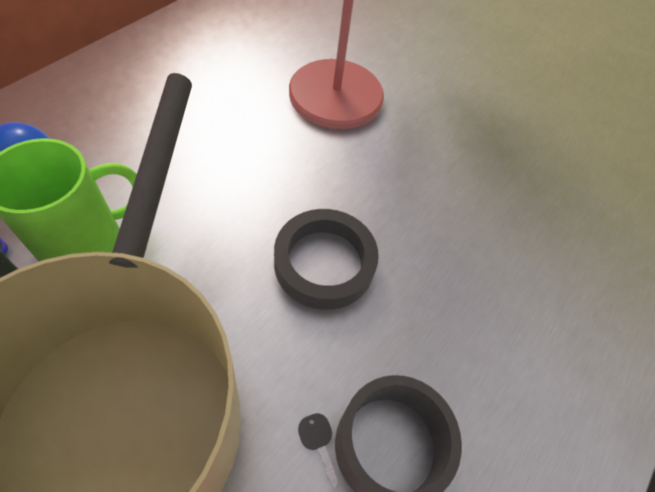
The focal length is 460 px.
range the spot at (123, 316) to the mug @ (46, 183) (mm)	146
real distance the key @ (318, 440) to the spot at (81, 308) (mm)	225
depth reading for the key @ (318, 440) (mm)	384
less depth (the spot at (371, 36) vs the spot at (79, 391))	spot at (79, 391)
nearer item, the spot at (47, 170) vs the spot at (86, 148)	spot at (47, 170)
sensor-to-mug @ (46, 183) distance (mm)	431
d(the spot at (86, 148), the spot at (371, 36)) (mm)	429
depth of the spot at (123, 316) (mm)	413
